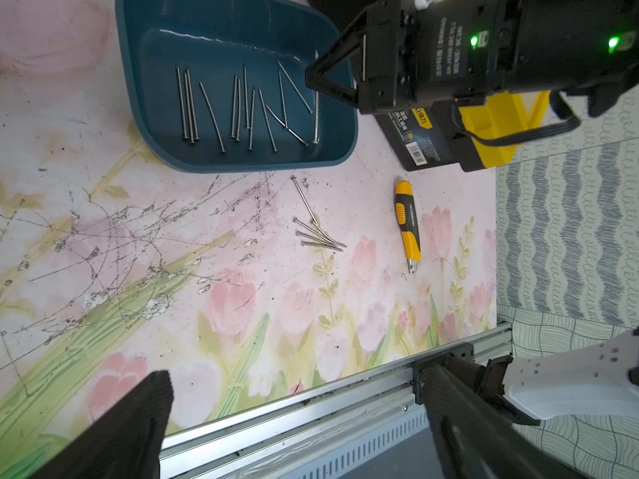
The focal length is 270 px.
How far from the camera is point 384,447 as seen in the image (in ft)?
1.51

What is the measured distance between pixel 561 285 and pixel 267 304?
712 millimetres

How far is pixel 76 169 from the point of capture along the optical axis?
8.82 inches

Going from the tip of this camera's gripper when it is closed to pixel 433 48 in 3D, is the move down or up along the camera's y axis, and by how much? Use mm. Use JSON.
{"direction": "up", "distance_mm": 162}

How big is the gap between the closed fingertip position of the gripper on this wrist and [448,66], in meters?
0.19

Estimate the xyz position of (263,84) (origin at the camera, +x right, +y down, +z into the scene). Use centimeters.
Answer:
(-7.2, -18.3, 32.9)

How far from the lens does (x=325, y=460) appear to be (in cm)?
39.0

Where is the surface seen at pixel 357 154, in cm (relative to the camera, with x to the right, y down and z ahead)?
(5.8, -12.7, 43.1)

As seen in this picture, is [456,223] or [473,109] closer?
[473,109]

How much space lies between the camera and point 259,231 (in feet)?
1.09

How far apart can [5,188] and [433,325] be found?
62.6 centimetres

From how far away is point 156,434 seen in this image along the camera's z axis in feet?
0.28

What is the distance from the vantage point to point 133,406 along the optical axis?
7.4 centimetres

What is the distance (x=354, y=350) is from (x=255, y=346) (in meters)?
0.17

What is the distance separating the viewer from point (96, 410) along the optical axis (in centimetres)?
23.5

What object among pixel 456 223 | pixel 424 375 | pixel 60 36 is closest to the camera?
pixel 60 36

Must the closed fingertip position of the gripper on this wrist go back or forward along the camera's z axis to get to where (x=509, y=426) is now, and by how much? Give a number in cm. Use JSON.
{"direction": "back", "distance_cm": 2.2}

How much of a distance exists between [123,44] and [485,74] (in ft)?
0.84

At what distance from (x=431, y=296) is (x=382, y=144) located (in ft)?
0.95

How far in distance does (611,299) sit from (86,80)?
0.94 m

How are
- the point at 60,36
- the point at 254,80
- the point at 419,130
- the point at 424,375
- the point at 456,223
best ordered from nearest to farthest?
1. the point at 60,36
2. the point at 254,80
3. the point at 419,130
4. the point at 424,375
5. the point at 456,223

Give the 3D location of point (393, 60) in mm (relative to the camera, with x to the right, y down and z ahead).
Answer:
(45, -104, 169)

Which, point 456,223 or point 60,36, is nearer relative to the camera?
point 60,36

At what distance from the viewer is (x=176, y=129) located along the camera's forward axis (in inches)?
10.60

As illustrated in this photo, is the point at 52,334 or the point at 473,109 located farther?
the point at 473,109

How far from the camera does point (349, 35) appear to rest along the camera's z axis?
20.7 cm

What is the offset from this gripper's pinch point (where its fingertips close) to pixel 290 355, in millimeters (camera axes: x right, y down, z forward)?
(-32, 96, 264)
